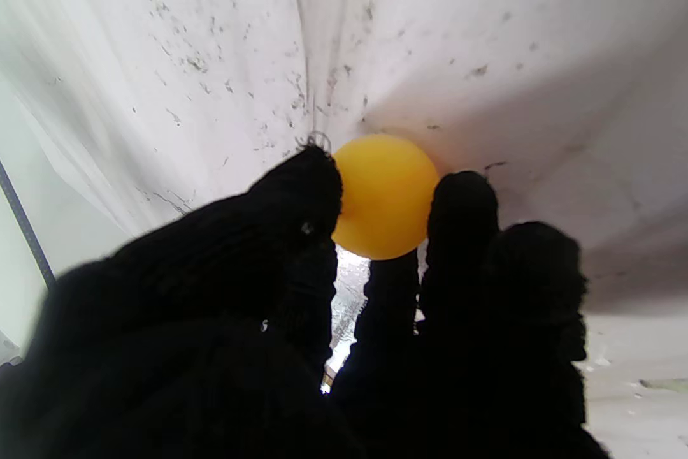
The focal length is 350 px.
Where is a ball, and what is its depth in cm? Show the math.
Position in the image: (387, 169)
Opposite edges: (385, 259), (386, 135)
Size in the image = sqrt((386 - 385)^2 + (259 - 135)^2) = 124 px
True size: about 4.1 cm
Depth = focal length * true size / size in the image = 350 * 4.1 / 124 = 11.6 cm
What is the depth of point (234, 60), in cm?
13.5
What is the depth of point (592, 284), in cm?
11.5
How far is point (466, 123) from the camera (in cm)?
9.8
